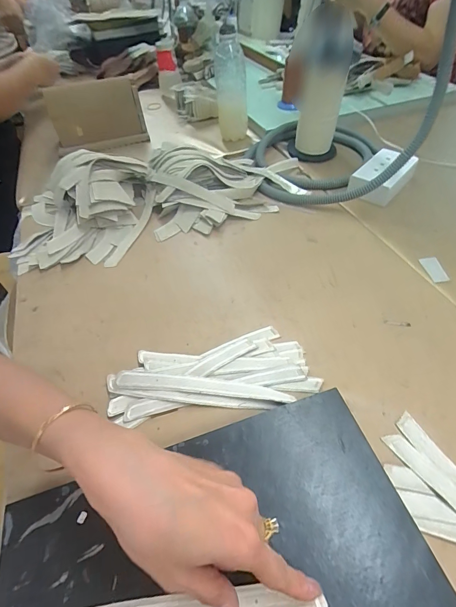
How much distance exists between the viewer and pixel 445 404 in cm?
32.9

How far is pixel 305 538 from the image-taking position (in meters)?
0.25

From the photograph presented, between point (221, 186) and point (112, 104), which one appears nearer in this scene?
point (221, 186)

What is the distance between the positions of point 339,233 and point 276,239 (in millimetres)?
93

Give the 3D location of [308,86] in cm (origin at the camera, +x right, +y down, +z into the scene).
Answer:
(14.8, -39.8, 61.2)

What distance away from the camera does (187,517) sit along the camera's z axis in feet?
0.63

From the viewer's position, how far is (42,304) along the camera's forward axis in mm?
455

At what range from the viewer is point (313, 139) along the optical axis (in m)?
0.64

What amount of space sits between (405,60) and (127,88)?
2.025ft

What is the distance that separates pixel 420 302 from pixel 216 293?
258 millimetres

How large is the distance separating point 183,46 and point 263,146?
475mm

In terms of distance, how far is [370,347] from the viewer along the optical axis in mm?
383

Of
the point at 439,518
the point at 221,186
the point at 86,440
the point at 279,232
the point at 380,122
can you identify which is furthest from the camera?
the point at 380,122

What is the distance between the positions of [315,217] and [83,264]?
0.37 meters

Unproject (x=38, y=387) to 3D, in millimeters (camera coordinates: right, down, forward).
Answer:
(-145, 64, 256)

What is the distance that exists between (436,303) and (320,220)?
0.673 feet

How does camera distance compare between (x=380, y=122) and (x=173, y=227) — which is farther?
(x=380, y=122)

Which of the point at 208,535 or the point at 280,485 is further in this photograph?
the point at 280,485

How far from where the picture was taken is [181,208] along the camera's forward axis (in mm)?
558

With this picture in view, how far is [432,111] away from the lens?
44.4 cm

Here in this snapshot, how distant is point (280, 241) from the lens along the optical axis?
506mm

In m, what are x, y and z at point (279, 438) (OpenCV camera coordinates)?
(0.046, 0.121, 0.300)

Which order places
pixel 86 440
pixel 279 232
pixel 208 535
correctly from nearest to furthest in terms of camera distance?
pixel 208 535 → pixel 86 440 → pixel 279 232
